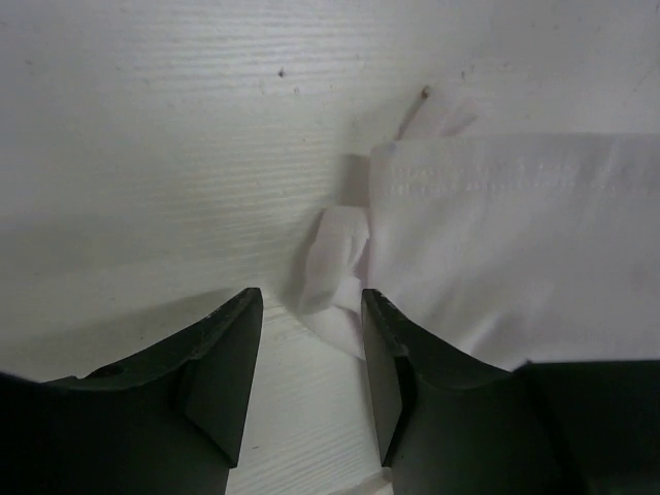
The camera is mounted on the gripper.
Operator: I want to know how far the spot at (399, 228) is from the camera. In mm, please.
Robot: 187 millimetres
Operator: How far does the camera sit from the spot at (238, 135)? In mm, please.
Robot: 152 millimetres
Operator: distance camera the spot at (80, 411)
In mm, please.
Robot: 45 millimetres
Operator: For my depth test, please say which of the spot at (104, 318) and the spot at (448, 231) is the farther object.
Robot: the spot at (448, 231)
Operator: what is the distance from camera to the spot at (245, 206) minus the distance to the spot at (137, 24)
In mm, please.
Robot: 30 millimetres
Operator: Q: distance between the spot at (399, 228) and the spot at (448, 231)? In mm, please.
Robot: 28 millimetres
